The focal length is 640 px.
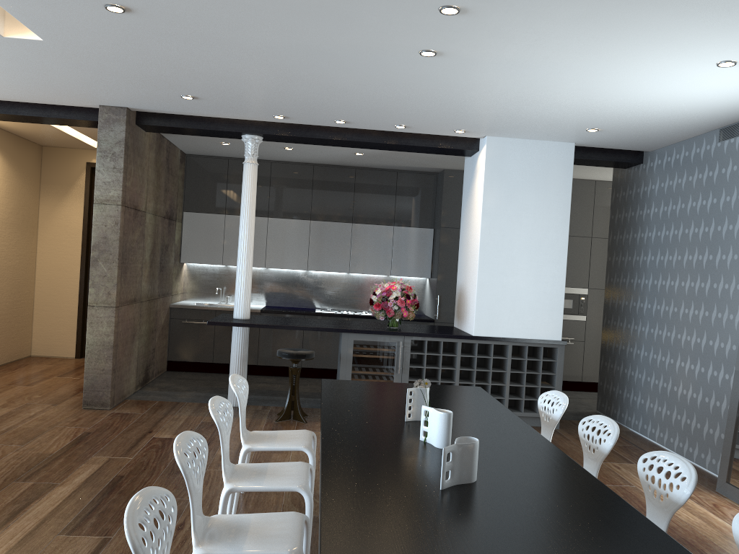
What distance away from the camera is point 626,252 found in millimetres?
7237

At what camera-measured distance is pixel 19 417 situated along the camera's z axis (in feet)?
19.3

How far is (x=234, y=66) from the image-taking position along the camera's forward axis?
4.71m

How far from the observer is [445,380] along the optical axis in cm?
670

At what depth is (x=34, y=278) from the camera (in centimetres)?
907

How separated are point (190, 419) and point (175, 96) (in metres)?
3.03

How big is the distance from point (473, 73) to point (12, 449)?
14.7 ft

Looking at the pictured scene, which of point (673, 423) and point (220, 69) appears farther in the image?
point (673, 423)

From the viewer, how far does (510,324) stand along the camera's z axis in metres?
6.63

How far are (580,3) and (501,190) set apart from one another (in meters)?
3.36

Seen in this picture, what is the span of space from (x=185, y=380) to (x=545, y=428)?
5201 millimetres

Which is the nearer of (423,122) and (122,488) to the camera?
(122,488)

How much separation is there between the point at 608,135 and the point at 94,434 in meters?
5.45

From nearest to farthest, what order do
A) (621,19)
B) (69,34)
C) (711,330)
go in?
(621,19), (69,34), (711,330)

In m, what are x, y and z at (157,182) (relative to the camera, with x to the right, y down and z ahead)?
(-2.51, -1.12, 7.58)

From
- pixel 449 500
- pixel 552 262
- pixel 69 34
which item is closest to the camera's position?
pixel 449 500

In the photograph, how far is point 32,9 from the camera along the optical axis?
384cm

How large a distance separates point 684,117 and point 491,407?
3.11 metres

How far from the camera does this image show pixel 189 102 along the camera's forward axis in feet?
19.5

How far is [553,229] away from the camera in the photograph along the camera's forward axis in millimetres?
6642

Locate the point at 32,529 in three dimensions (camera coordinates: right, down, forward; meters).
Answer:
(-1.89, 1.41, 3.58)

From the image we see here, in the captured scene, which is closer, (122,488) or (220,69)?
(122,488)

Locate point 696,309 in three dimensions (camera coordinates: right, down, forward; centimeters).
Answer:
(298, 30, 582)
